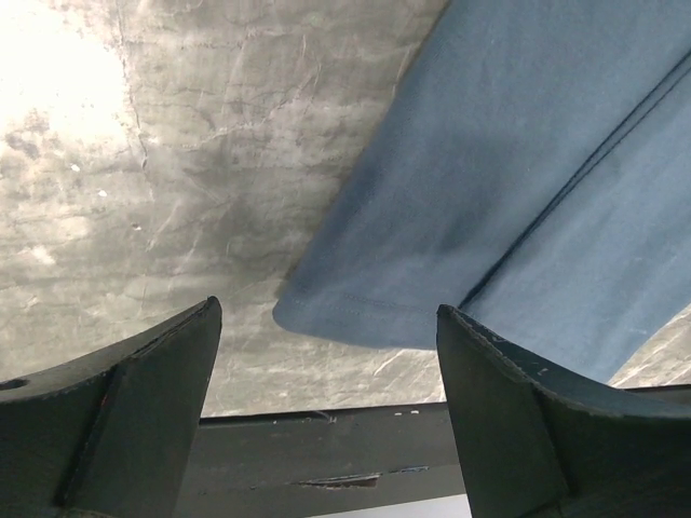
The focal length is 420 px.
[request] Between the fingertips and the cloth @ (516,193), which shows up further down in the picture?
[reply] the fingertips
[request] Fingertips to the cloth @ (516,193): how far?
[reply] 9.3 cm
